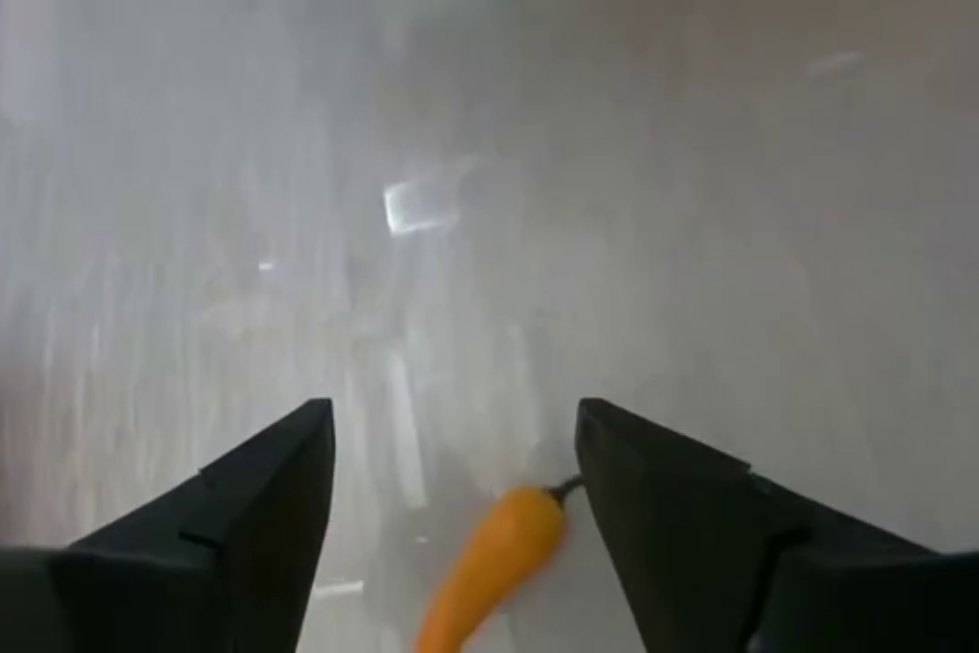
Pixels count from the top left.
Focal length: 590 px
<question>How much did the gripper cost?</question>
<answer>can't tell from the photo</answer>
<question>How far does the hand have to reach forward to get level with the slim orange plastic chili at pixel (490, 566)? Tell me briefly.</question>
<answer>I'd say 1.5 cm.</answer>
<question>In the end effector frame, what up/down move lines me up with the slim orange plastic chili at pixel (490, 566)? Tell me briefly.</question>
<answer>I'd say 4.4 cm down.</answer>
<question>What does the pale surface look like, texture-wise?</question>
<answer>shiny, with streaky reflections</answer>
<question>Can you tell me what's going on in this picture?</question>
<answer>An orange, chili-shaped object with a dark stem lies on a shiny grey surface near two black gripper fingers.</answer>
